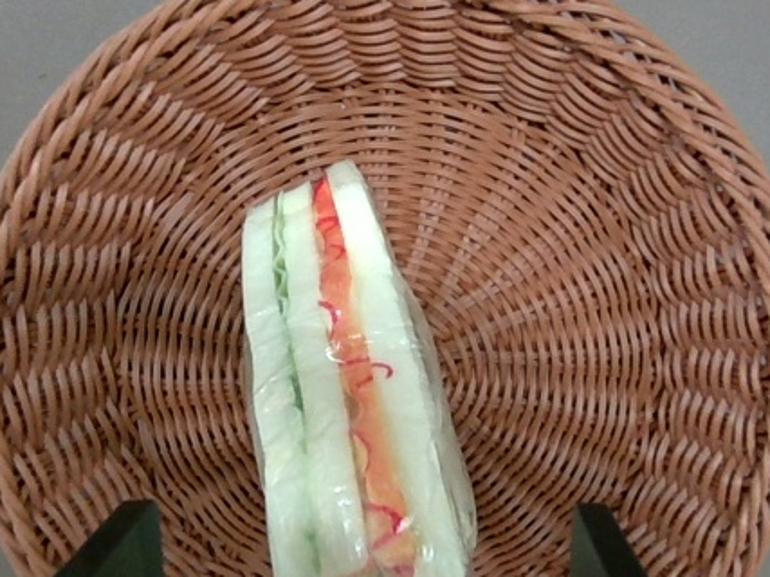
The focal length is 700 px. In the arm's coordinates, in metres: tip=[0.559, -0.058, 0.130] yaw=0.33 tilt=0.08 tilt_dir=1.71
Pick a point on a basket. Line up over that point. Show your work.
Basket: pixel (588, 228)
Going straight down, the gripper lands at: (374, 493)
Error right in the image ~ 0.080 m
Error up in the image ~ 0.066 m
Image right, in the arm's axes = (cos(yaw), sin(yaw)) = (cos(0.33), sin(0.33)) = (0.946, 0.324)
Image up, in the arm's axes = (-sin(yaw), cos(yaw)) = (-0.324, 0.946)
Move = error right * image right + error up * image up = 0.080 * (0.946, 0.324) + 0.066 * (-0.324, 0.946) = (0.054, 0.088) m
Goal = tip + move = (0.559, -0.058) + (0.054, 0.088) = (0.613, 0.030) m
Distance to move = sqrt(0.054**2 + 0.088**2) = 0.103 m
Lined up before moving (within 0.02 m)? 0.103 >= 0.02, so no
